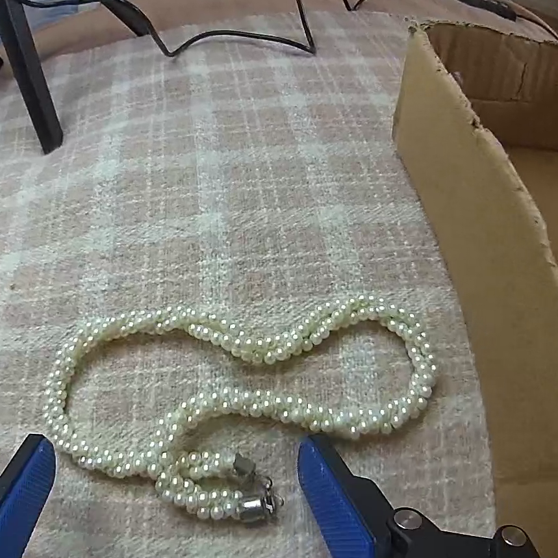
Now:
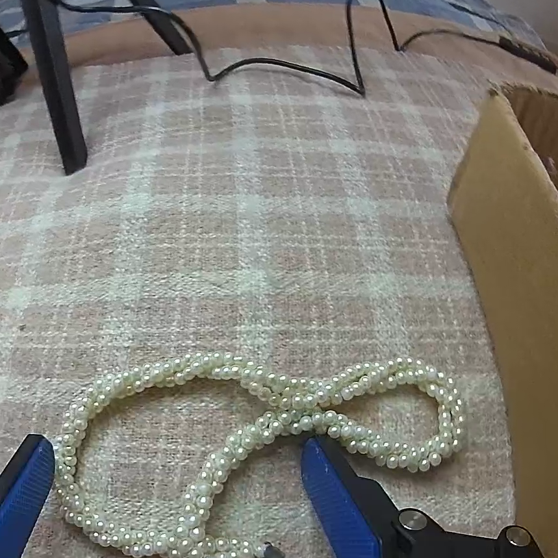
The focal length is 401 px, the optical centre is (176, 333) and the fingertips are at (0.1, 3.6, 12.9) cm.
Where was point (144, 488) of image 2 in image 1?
[125, 411]
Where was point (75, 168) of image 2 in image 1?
[53, 147]
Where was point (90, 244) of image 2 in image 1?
[68, 209]
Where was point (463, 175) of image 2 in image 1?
[401, 112]
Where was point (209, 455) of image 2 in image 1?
[180, 376]
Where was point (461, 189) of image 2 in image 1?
[401, 125]
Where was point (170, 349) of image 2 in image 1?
[141, 287]
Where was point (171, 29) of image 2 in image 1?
[130, 14]
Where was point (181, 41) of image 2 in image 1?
[140, 24]
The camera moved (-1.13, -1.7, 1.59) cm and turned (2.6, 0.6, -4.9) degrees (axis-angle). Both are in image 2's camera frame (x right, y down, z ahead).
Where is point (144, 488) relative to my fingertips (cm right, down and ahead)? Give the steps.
In image 1: (125, 411)
Lens distortion: too large to triangulate
Estimated depth ≈ 11.6 cm
Right of the camera ≈ -1.0 cm
Down from the camera ≈ 4.8 cm
Offset = (right, down, depth) - fingertips = (-1.0, 4.8, 11.6) - (0.1, 3.6, 12.9) = (-1.1, 1.2, -1.3) cm
If I closed now, would that point be between the fingertips? yes
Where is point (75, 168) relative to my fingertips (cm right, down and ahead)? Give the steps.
In image 1: (53, 147)
Lens distortion: too large to triangulate
Estimated depth ≈ 18.9 cm
Right of the camera ≈ -5.2 cm
Down from the camera ≈ -8.5 cm
Offset = (right, down, depth) - fingertips = (-5.2, -8.5, 18.9) - (0.1, 3.6, 12.9) = (-5.3, -12.1, 6.0) cm
If I closed now, would that point be between the fingertips? no
